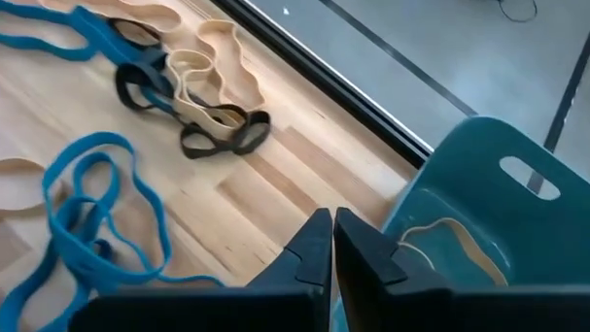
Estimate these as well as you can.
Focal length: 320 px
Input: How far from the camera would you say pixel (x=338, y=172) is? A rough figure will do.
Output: 35 cm from the camera.
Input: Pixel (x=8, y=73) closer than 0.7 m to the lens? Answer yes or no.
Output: Yes
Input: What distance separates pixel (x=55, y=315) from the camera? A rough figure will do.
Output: Roughly 24 cm.
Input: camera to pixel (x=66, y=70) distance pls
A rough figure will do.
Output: About 33 cm.
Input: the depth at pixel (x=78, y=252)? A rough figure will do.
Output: Approximately 23 cm.
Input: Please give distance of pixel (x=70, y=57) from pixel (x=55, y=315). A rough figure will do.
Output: approx 25 cm
